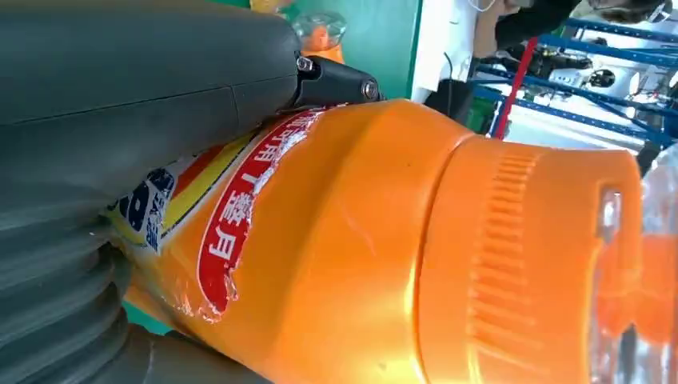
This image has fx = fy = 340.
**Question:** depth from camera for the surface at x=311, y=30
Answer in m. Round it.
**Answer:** 0.38 m.

